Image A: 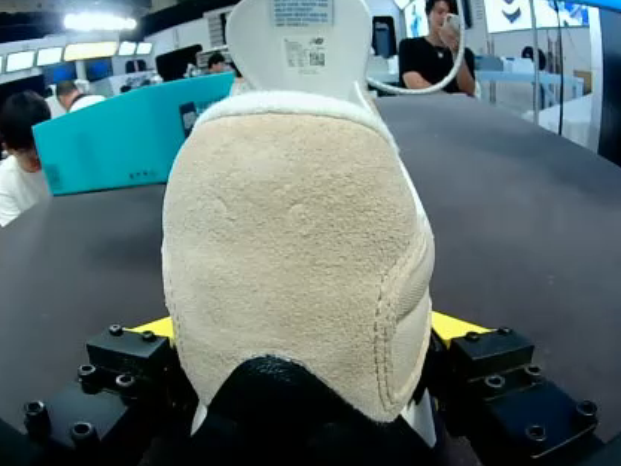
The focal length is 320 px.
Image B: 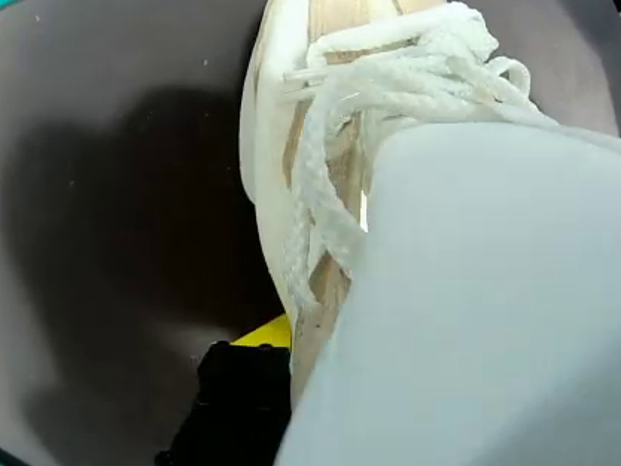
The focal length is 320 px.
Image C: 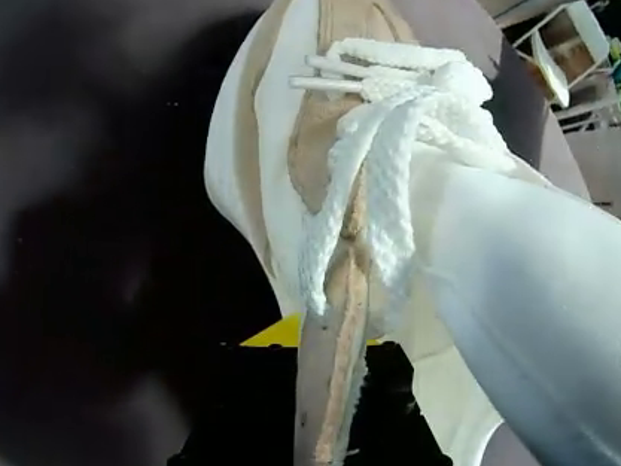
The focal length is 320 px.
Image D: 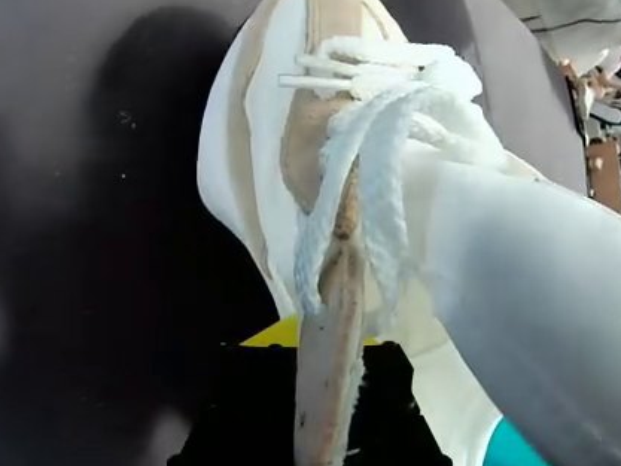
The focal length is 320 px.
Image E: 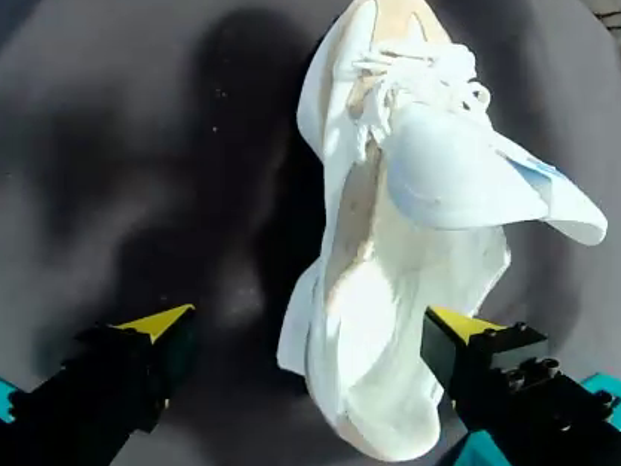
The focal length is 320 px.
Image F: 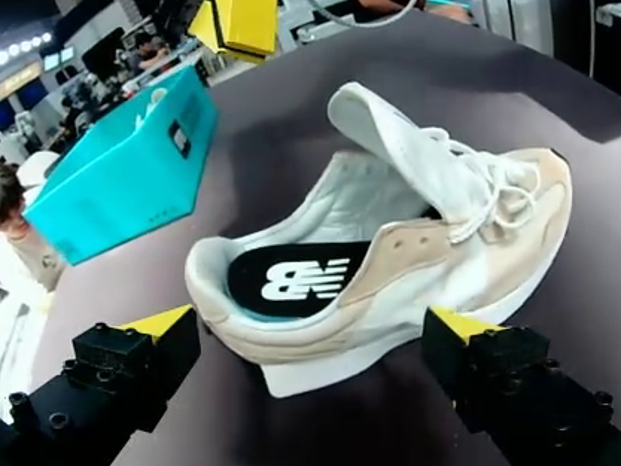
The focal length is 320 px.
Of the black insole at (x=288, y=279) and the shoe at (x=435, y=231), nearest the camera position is the shoe.
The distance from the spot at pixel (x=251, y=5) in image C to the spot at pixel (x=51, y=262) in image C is 20.4 cm.
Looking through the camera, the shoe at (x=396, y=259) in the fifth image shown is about 19.1 cm away.
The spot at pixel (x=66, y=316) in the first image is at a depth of 17.8 cm.
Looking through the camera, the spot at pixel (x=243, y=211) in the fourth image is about 11.6 cm away.
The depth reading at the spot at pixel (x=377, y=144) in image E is 11.5 cm.
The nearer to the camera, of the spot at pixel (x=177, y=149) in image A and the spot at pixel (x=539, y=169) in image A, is the spot at pixel (x=539, y=169) in image A.
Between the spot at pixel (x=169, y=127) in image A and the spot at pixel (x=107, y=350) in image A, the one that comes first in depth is the spot at pixel (x=107, y=350) in image A.
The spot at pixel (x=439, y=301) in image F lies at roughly 16.3 cm from the camera.
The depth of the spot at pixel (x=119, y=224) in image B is 13.4 cm.
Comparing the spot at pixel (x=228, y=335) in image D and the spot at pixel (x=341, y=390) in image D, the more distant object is the spot at pixel (x=228, y=335) in image D.
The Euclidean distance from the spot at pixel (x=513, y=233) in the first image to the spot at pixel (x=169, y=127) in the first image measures 43.9 cm.
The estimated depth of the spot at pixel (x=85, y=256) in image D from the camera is 12.2 cm.
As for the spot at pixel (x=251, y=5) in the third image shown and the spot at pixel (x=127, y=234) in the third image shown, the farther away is the spot at pixel (x=251, y=5) in the third image shown.
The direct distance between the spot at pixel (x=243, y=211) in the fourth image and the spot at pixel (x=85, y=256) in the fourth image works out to 8.5 cm.
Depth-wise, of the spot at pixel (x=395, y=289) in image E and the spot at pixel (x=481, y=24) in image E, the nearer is the spot at pixel (x=395, y=289) in image E.
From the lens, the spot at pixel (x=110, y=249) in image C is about 14.2 cm away.
